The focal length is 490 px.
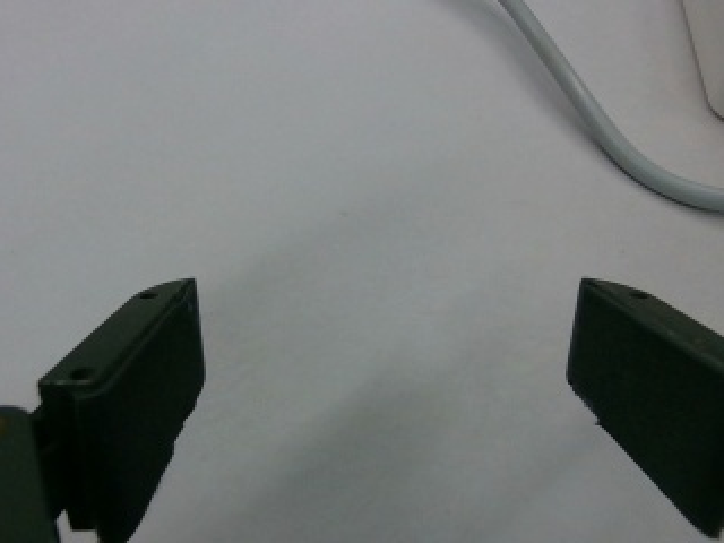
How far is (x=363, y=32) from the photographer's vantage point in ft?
0.756

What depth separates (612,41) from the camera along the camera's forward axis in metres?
0.213

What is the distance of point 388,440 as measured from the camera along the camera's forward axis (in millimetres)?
137

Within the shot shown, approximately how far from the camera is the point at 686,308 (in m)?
0.149

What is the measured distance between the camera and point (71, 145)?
0.677 feet

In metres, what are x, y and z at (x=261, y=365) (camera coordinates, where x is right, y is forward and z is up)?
(-0.031, 0.150, -0.029)

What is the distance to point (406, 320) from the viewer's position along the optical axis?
155mm

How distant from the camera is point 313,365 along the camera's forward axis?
149 mm

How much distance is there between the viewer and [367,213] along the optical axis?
0.580ft

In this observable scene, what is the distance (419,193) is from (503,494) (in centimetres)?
10.2

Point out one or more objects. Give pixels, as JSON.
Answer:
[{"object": "cord", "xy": [593, 111]}]

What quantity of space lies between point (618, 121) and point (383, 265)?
11.0 centimetres

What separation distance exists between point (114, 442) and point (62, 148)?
0.187 meters

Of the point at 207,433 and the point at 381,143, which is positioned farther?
the point at 381,143

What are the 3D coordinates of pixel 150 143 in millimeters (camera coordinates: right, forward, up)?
(-89, 203, 54)

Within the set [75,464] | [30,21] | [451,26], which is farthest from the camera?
[30,21]

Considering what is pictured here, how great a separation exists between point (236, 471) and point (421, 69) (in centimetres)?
17.5

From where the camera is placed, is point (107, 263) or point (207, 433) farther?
point (107, 263)
